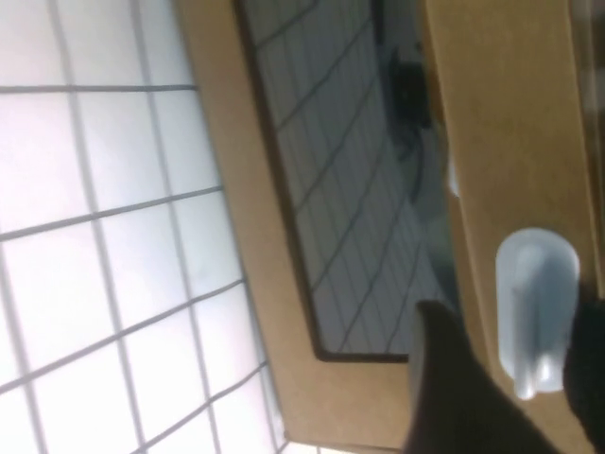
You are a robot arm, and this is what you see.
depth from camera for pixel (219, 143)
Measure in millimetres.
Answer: 278 millimetres from the camera.
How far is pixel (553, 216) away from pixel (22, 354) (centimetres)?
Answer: Estimated: 17.3 centimetres.
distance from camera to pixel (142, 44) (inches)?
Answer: The camera is 9.8 inches from pixel (142, 44).
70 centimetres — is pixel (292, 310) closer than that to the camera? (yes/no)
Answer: Yes
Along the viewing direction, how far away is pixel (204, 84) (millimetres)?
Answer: About 272 millimetres.
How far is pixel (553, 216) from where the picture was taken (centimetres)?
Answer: Looks like 11.0 centimetres.
